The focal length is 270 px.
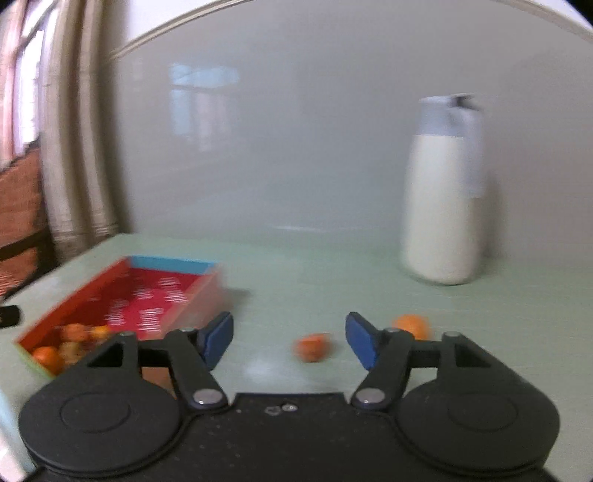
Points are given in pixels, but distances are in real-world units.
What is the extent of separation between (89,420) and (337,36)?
545 mm

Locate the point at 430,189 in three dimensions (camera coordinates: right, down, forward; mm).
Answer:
(176, -69, 329)

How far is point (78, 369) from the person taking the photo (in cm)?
5.2

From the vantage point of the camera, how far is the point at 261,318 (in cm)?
31.8

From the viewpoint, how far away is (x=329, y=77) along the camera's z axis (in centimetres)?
42.0

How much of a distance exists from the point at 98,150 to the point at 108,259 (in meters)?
0.336

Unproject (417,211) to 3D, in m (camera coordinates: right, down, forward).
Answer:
(0.168, -0.042, 0.355)

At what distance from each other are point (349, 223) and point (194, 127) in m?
0.386

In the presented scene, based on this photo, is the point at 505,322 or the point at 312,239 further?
the point at 312,239

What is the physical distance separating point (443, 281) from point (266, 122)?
0.408 meters

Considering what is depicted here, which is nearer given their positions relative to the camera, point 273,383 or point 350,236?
point 273,383

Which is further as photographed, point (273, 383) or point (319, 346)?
point (319, 346)

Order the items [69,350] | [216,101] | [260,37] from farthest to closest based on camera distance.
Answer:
[216,101]
[260,37]
[69,350]

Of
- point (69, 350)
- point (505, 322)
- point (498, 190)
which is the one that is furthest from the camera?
point (498, 190)

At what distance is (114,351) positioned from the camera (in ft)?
0.238

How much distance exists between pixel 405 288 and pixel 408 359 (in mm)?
311

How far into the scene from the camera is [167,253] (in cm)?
51.0

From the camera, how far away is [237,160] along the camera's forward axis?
52.9 centimetres

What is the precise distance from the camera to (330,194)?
1.621 ft

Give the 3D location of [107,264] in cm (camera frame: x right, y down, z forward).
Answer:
(-38.3, 4.4, 46.3)

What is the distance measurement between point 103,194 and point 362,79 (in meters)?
0.699

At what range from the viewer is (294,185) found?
1.672 ft

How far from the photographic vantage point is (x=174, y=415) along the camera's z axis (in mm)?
45
